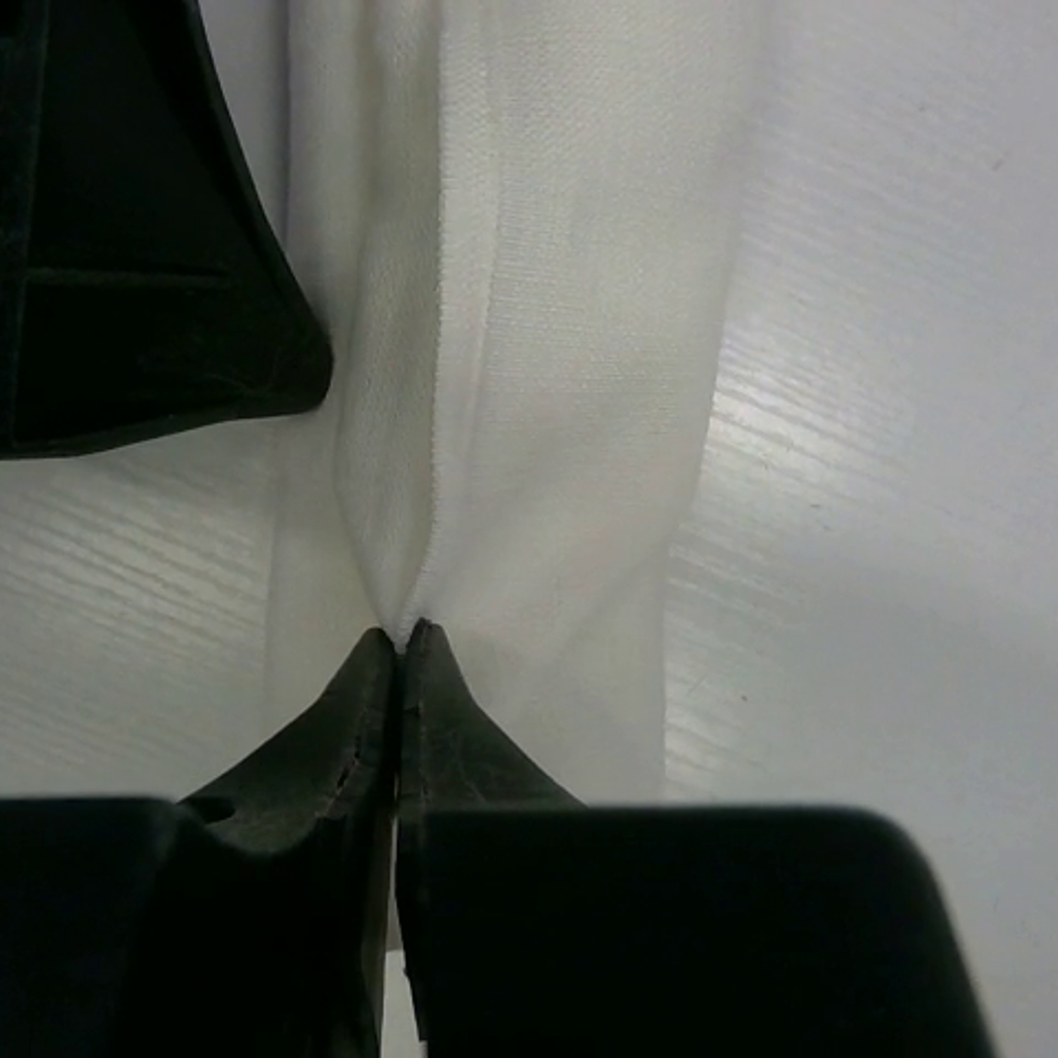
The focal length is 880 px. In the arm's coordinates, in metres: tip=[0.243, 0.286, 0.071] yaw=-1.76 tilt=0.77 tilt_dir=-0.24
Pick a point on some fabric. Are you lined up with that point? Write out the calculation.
Fabric: at (516, 166)
Going straight down, the gripper lands at: (403, 599)
Error right in the picture ≈ 0.020 m
Error up in the picture ≈ 0.082 m
Picture right, in the arm's axes = (cos(yaw), sin(yaw)) = (cos(-1.76), sin(-1.76)) = (-0.188, -0.982)
Picture up, in the arm's axes = (-sin(yaw), cos(yaw)) = (0.982, -0.188)
Move = error right × picture right + error up × picture up = 0.020 × (-0.188, -0.982) + 0.082 × (0.982, -0.188) = (0.077, -0.035) m
New position = tip + move = (0.243, 0.286) + (0.077, -0.035) = (0.320, 0.251) m
Distance to move = √(0.077² + (-0.035)²) = 0.085 m
Lined up (within 0.02 m)? 0.085 ≥ 0.02, so no
